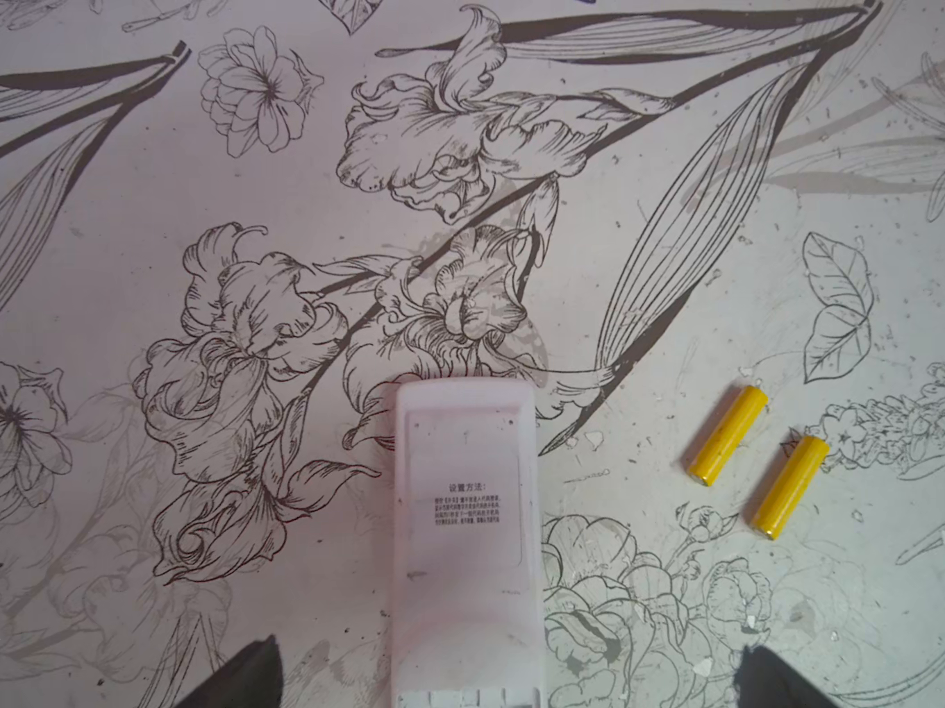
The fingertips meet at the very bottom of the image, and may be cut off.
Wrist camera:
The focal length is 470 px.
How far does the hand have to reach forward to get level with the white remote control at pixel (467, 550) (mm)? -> Close to 72 mm.
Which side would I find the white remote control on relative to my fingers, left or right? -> Left for the white remote control.
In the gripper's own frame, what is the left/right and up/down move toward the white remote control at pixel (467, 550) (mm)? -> Go 13 mm left and 35 mm down.
